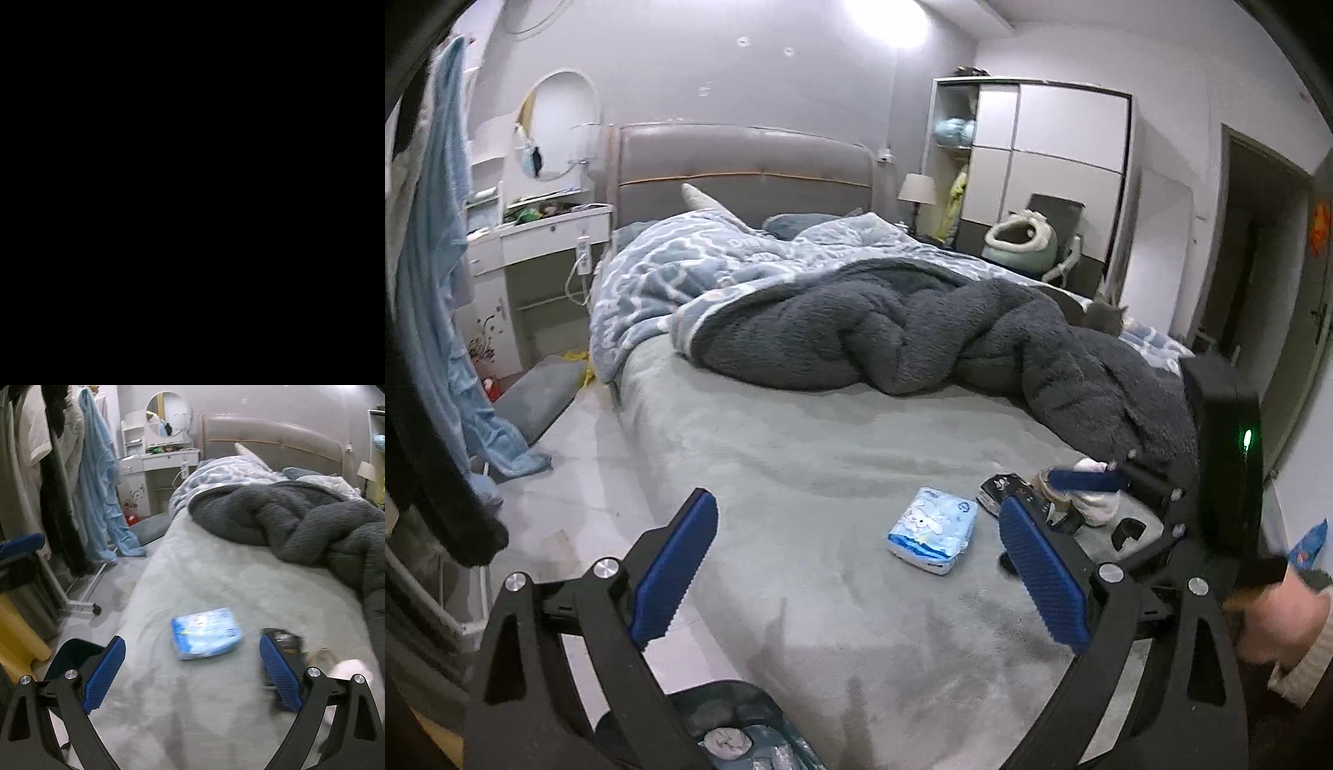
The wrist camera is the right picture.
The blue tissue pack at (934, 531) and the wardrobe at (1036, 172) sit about 2393 millimetres from each other.
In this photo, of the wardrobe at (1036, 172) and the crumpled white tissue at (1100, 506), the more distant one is the wardrobe.
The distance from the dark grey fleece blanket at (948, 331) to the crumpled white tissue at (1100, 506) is 291 millimetres.
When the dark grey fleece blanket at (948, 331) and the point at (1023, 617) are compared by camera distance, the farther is the dark grey fleece blanket at (948, 331).
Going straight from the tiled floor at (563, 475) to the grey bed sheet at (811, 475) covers 919 millimetres.
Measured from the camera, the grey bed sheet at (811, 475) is 343 millimetres away.
